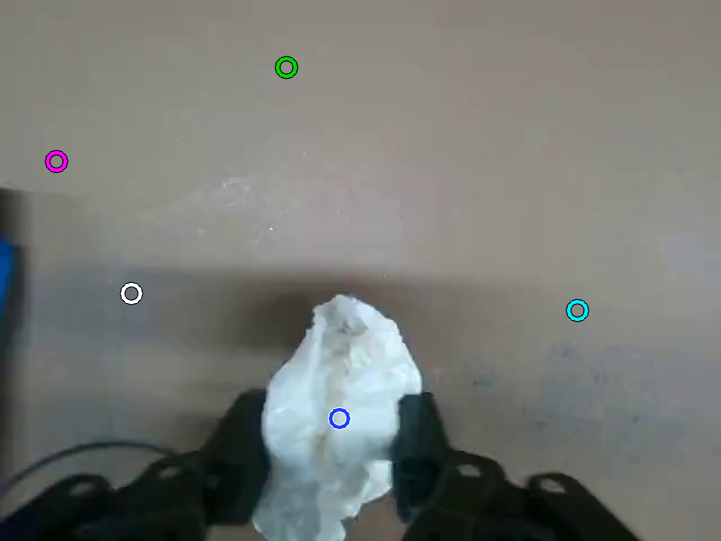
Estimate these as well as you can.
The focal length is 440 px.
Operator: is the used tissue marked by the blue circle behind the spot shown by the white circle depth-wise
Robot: No
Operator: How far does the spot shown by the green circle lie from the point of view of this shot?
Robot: Looks like 17.2 cm.
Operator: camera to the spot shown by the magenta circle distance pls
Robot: 16.5 cm or so.
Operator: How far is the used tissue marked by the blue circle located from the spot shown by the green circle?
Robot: About 13.5 cm apart.
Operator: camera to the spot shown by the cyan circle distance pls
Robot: Looks like 18.7 cm.
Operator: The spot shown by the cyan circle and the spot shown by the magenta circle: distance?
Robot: It comes to 21.9 cm.
